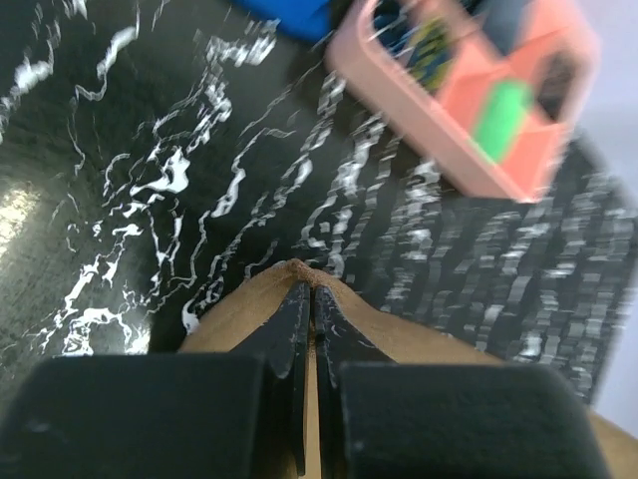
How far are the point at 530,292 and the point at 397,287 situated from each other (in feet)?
0.921

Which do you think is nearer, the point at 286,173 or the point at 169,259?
the point at 169,259

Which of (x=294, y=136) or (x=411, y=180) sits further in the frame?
(x=411, y=180)

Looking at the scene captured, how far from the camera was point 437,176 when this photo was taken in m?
0.504

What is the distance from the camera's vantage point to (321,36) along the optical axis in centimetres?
39.7

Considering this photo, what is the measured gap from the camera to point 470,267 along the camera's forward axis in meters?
0.548

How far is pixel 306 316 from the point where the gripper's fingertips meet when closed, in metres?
0.042

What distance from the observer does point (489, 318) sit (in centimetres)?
57.9

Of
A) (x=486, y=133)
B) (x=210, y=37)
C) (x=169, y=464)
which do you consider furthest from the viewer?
(x=486, y=133)

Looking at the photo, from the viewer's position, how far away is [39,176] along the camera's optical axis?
30.2 centimetres

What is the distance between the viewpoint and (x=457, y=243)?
1.745 ft

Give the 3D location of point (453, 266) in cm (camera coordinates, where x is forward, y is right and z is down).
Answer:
(53.1, 18.1, 3.2)

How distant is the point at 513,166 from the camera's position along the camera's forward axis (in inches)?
19.80

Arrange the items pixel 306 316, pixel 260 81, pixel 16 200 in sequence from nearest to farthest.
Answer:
pixel 306 316 < pixel 16 200 < pixel 260 81

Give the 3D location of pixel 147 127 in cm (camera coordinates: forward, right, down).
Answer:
(33.6, -15.1, -10.1)

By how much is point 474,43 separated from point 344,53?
158 millimetres

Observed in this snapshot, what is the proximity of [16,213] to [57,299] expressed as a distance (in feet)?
0.244

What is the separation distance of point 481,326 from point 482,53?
36.8 cm

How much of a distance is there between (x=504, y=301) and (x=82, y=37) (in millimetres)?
609

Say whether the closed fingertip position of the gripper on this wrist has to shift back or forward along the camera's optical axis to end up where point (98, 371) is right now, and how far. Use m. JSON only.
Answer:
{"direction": "back", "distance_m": 0.116}

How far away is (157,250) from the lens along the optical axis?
0.348 meters

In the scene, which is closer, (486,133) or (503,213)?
(486,133)

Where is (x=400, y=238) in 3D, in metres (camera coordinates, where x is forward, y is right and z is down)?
(0.482, 0.099, -0.006)

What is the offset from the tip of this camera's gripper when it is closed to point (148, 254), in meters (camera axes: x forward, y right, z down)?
(0.196, -0.152, -0.009)

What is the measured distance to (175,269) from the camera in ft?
1.172

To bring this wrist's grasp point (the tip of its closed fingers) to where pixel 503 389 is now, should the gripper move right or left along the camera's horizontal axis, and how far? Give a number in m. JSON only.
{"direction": "right", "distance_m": 0.017}

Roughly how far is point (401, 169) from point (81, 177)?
33.7 cm
